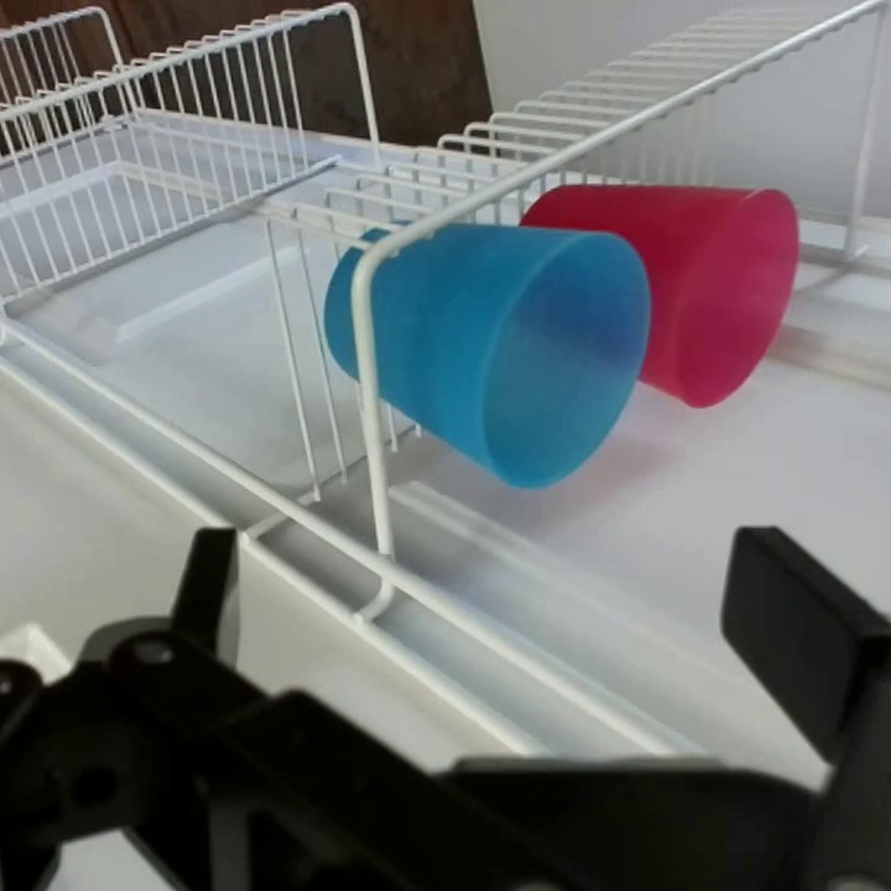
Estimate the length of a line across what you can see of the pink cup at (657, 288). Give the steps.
Actual span ≈ 6.8 cm
Endpoints: (655, 386), (661, 186)
Span in the image = sqrt((661 - 655)^2 + (386 - 186)^2) = 200 px
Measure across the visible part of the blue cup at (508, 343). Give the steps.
Actual span ≈ 7.6 cm
Endpoints: (500, 478), (515, 227)
Span in the image = sqrt((515 - 500)^2 + (478 - 227)^2) = 251 px
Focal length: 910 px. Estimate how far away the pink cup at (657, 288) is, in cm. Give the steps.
Depth = focal length * actual span / span in the image = 910 * 6.8 / 200 = 30.9 cm
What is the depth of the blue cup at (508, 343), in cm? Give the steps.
Depth = focal length * actual span / span in the image = 910 * 7.6 / 251 = 27.6 cm
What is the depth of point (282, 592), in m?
0.315
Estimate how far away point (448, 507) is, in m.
0.341
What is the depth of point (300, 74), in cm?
112.2
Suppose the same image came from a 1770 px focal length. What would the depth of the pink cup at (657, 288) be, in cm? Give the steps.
Depth = focal length * actual span / span in the image = 1770 * 6.8 / 200 = 60.2 cm
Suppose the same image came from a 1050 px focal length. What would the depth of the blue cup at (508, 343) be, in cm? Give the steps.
Depth = focal length * actual span / span in the image = 1050 * 7.6 / 251 = 31.8 cm
